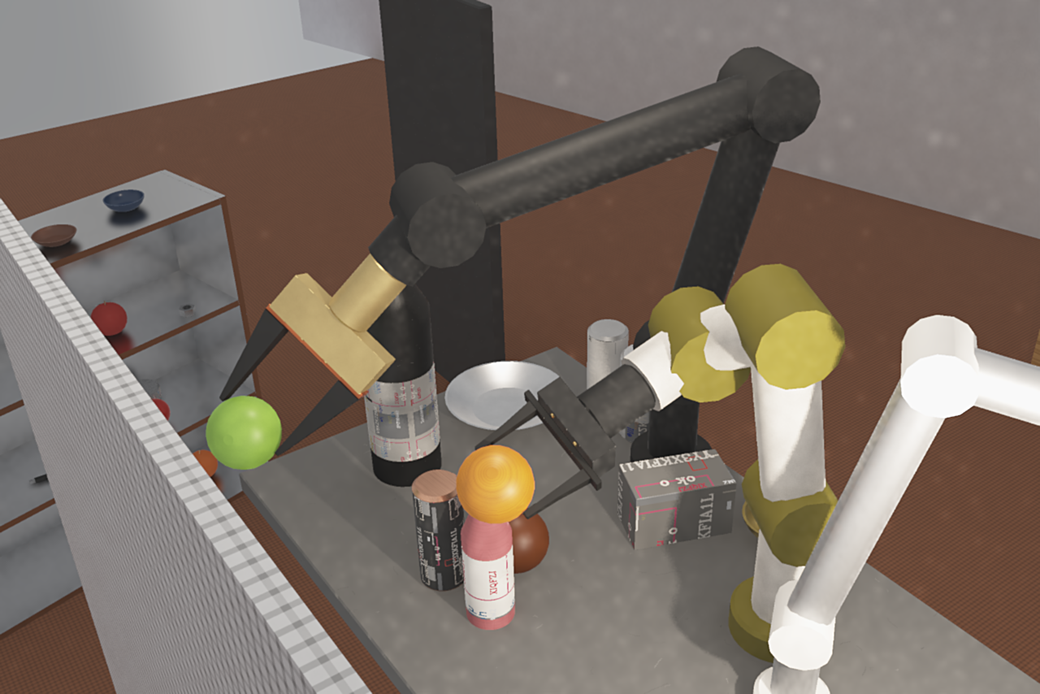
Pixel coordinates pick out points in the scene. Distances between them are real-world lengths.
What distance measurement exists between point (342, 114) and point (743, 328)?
14.902 ft

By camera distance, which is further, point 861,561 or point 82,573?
point 82,573

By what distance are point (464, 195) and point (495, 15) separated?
14.612 feet

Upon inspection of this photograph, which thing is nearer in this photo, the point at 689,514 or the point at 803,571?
the point at 803,571

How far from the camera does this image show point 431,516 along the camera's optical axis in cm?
114.9

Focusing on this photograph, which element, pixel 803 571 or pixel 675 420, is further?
pixel 675 420

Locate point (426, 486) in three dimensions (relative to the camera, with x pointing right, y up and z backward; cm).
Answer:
(-9.9, -14.7, -115.4)

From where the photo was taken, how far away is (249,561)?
1.862 ft

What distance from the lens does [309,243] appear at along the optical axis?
13.287 feet

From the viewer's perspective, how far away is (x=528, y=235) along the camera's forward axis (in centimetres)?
406.2

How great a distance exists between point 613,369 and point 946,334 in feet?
2.12

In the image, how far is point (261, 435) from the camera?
3.695ft

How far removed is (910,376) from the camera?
0.80m

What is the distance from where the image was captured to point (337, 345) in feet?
3.64

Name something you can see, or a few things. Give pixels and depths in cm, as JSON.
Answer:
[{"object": "bottle", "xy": [405, 393], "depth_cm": 129.5}, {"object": "plate", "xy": [496, 392], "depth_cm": 153.2}]

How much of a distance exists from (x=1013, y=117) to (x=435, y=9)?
226.9 centimetres

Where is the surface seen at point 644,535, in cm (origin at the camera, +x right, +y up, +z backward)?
(14.2, -21.5, -125.0)

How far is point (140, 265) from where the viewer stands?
2.63m
